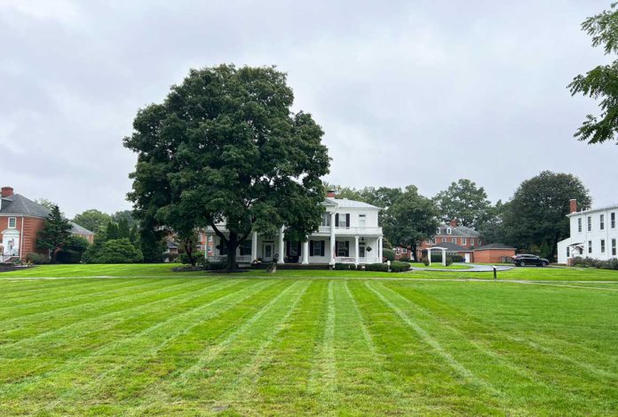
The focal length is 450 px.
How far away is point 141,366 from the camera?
6312 millimetres

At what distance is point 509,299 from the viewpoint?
1530cm

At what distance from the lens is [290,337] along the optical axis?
27.6ft

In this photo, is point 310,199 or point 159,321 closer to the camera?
point 159,321

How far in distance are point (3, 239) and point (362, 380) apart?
58295mm

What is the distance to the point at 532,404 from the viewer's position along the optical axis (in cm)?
493

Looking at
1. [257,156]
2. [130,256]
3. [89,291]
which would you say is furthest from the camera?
[130,256]

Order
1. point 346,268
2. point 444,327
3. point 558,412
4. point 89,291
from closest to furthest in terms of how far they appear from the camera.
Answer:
point 558,412, point 444,327, point 89,291, point 346,268

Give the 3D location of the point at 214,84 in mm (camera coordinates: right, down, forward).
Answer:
(-6281, -8198, 29766)

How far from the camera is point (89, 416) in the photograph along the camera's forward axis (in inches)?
181

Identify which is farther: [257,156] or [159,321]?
[257,156]

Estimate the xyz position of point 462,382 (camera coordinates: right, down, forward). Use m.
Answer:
(1.93, 2.20, 5.65)

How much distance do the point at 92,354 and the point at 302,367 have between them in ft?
10.9

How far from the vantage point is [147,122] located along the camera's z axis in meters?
30.7

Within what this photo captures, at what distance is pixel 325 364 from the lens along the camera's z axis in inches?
257

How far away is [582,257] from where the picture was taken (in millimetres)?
50219

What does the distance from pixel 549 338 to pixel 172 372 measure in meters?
6.80

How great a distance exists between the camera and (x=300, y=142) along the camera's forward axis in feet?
98.0

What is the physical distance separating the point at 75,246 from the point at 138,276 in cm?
3135

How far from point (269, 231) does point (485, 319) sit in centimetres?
1791

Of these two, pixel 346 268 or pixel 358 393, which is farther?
pixel 346 268

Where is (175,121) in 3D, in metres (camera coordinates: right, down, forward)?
(-8.83, -5.75, 29.61)

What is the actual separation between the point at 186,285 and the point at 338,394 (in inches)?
632
